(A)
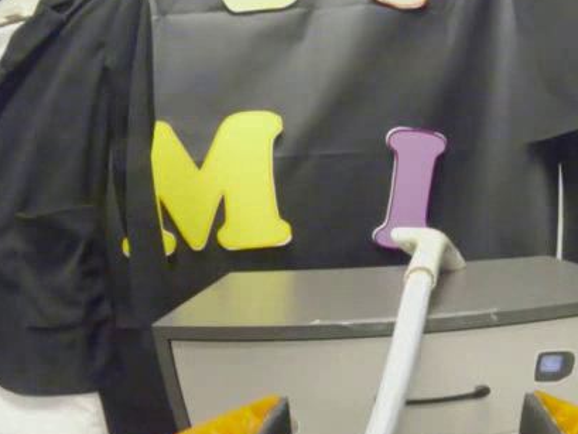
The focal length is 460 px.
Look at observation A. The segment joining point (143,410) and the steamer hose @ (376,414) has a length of 14.4 in.
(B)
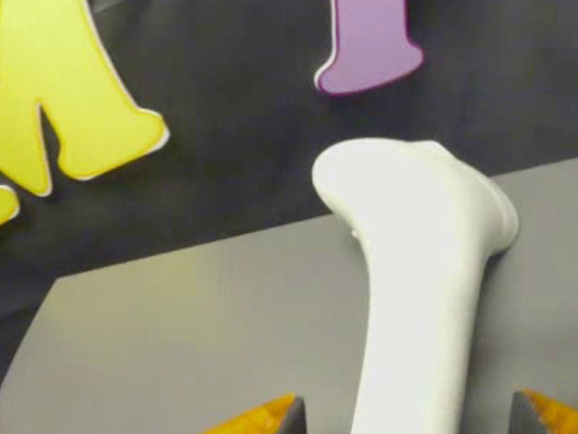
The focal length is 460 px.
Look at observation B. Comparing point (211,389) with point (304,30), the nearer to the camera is point (211,389).
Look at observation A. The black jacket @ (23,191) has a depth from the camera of 19.3 in.
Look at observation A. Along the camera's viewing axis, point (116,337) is 20.1 in out.
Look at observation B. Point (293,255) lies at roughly 11.4 in from the camera.
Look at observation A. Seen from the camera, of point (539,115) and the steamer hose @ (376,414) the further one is point (539,115).
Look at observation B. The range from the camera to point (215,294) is 10.9 in.
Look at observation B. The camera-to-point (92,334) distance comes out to 11.2 in.
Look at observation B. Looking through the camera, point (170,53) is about 19.4 in away.
